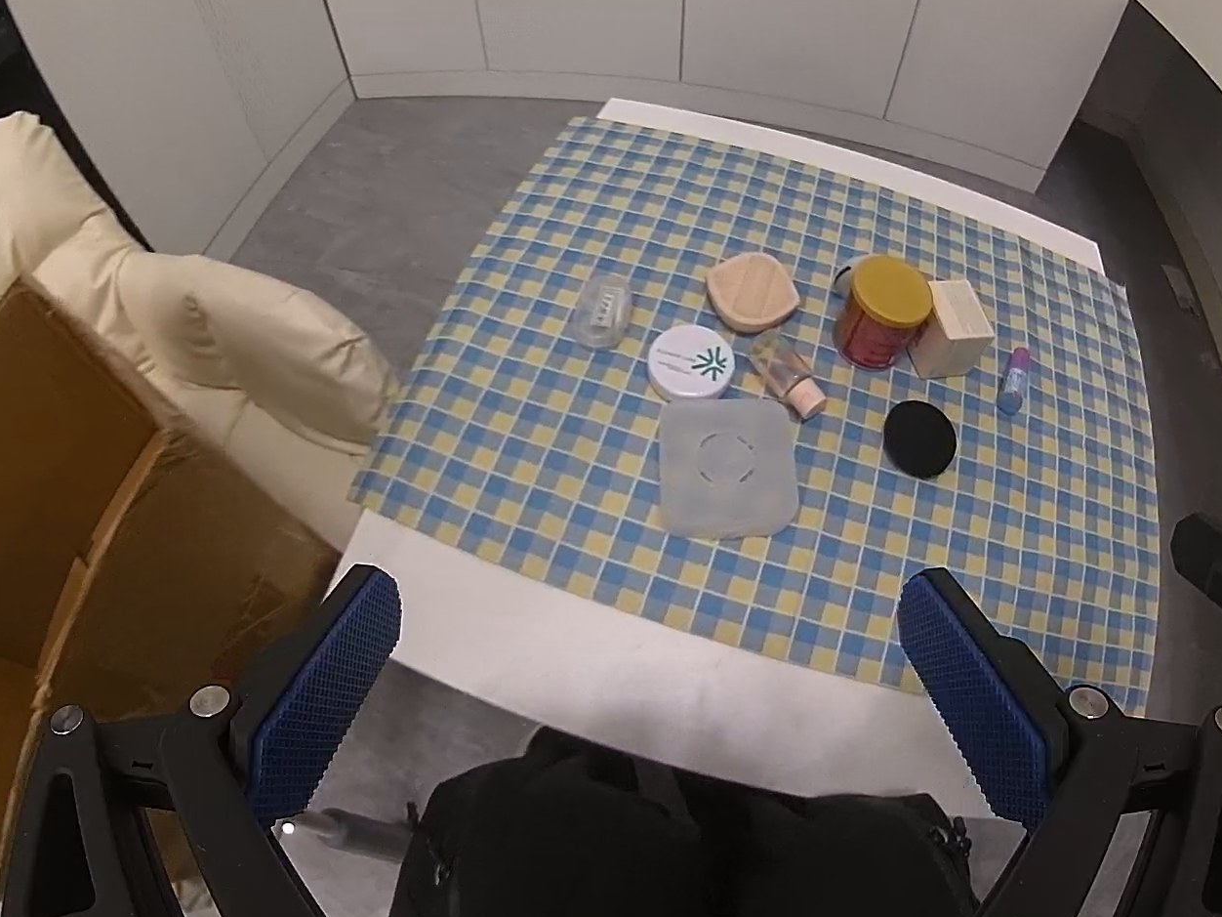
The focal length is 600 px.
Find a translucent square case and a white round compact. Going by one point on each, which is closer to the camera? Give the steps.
Translucent square case: pixel (727, 467), depth ~ 33.5 cm
White round compact: pixel (691, 362), depth ~ 38.6 cm
Comparison: 33.5 < 38.6
Answer: translucent square case
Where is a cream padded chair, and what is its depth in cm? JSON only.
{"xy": [193, 328], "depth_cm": 37.1}
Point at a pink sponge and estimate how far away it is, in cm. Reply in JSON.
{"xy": [752, 294], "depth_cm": 41.3}
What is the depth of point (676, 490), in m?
0.33
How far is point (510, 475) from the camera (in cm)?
36.4
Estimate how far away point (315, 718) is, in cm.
7.1
